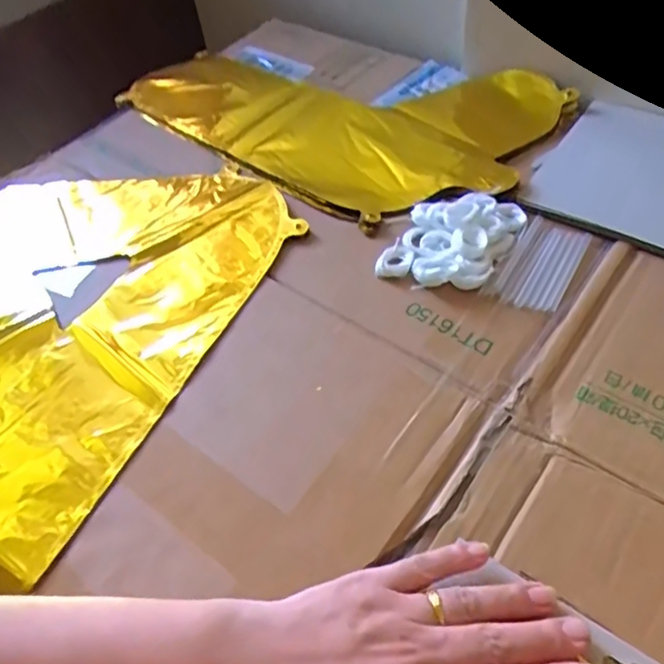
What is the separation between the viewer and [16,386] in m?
0.413

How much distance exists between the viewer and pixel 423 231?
0.462 metres

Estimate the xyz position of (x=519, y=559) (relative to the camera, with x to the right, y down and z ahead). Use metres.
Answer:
(0.097, 0.118, 0.313)

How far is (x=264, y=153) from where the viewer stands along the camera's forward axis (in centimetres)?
55.6

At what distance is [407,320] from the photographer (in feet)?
1.374

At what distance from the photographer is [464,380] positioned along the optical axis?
0.386m

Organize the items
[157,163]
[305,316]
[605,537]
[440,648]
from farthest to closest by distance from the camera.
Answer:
1. [157,163]
2. [305,316]
3. [605,537]
4. [440,648]

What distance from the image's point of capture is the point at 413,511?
13.18 inches

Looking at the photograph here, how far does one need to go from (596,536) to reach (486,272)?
0.191 meters

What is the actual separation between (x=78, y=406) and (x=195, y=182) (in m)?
0.235

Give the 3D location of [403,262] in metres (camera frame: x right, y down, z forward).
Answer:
(0.053, -0.051, 0.446)

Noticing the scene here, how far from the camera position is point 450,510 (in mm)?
334

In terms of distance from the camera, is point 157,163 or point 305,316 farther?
point 157,163

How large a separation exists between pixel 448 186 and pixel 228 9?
0.685m

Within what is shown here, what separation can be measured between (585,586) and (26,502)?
314 mm

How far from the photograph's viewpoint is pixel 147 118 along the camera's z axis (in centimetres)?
64.3

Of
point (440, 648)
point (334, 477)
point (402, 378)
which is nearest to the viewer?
point (440, 648)

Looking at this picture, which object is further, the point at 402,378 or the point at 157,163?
the point at 157,163

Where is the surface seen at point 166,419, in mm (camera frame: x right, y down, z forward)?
(-105, 56, 385)

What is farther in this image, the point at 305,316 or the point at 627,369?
the point at 305,316

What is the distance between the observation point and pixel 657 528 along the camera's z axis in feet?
1.032

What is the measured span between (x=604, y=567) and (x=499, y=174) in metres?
0.311

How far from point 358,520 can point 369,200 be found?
0.889 ft
